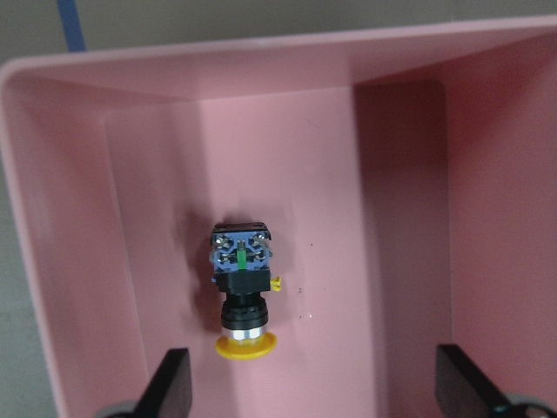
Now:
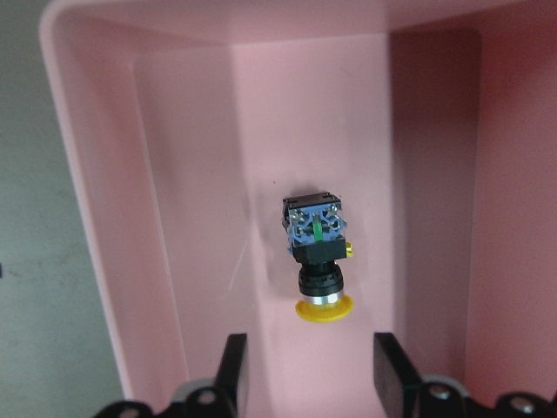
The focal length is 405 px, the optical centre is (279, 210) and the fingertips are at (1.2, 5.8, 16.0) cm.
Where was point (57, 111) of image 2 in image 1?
[3, 161]
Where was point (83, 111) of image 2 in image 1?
[33, 164]
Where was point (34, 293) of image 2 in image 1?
[2, 347]
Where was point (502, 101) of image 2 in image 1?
[470, 146]
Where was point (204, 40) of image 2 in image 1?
[170, 97]
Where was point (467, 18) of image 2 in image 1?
[431, 70]
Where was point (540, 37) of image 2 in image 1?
[501, 86]
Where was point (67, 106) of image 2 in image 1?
[14, 159]
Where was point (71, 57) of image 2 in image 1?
[23, 115]
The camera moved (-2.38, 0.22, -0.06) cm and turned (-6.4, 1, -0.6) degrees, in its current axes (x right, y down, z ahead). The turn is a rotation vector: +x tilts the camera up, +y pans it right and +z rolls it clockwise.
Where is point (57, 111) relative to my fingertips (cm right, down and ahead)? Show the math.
In image 1: (3, 161)
Lens distortion: small
Without the rotation = (3, 161) rotated by (6.4, -1, 0.6) degrees = (-13, 110)
Disparity in x = -13 - 57 = -70 px
Pixels from centre = -13 - 279 = -292 px
Depth = (focal length * move right - pixels from centre * move ahead) / disparity = (405 * (-2.38) - (-292) * (-0.06)) / (-70) = (-963.9 - 17.52) / (-70) = -981.42 / (-70) = 14.0 cm
Right of the camera = (x - centre x) * depth / focal length = (57 - 279) * 14.0 / 405 = -7.7 cm
Down from the camera = (y - centre y) * depth / focal length = (111 - 210) * 14.0 / 405 = -3.4 cm
From the fingertips = (right, down, depth) - fingertips = (-7.7, -3.4, 14.0) - (1.2, 5.8, 16.0) = (-8.9, -9.2, -2.0) cm
Between the fingers? no
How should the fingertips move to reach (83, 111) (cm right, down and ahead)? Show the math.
In image 1: (33, 164)
Lens distortion: small
Without the rotation = (33, 164) rotated by (6.4, -1, 0.6) degrees = (19, 114)
Disparity in x = 19 - 83 = -64 px
Pixels from centre = 19 - 279 = -260 px
Depth = (focal length * move right - pixels from centre * move ahead) / disparity = (405 * (-2.38) - (-260) * (-0.06)) / (-64) = (-963.9 - 15.6) / (-64) = -979.5 / (-64) = 15.3 cm
Right of the camera = (x - centre x) * depth / focal length = (83 - 279) * 15.3 / 405 = -7.4 cm
Down from the camera = (y - centre y) * depth / focal length = (111 - 210) * 15.3 / 405 = -3.7 cm
From the fingertips = (right, down, depth) - fingertips = (-7.4, -3.7, 15.3) - (1.2, 5.8, 16.0) = (-8.6, -9.5, -0.7) cm
Between the fingers? no
